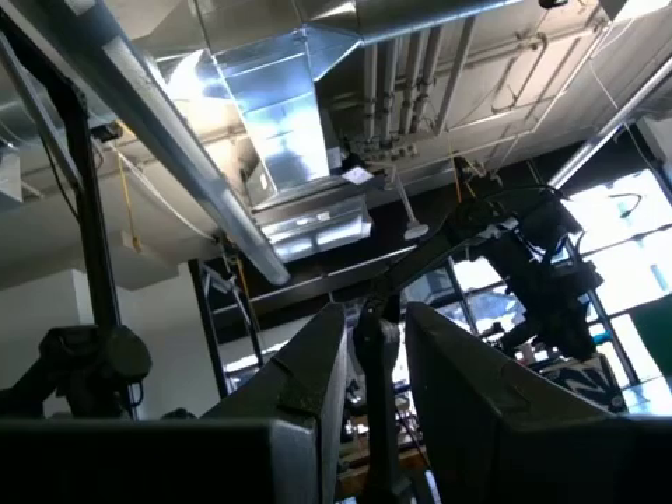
**Which is the closer of the two, point 184,56 or point 514,100?**
point 184,56

**Point 437,97 and point 501,245: distance? Report lengths in centimeters.**
about 286 centimeters

**depth of point 437,97
Report lengths in centimeters.**
about 325 centimeters

**checking depth order, point 388,87 or point 654,153 nearer the camera?**
point 388,87

**Point 501,245 is how far from the camera? Report lengths in centimeters.**
about 66 centimeters

**How far into the scene is point 44,178, counting from the camera? Report lengths in centimeters.**
about 263 centimeters

**how far away is point 654,153 from point 514,100
Report lengths in centimeters.**
about 191 centimeters

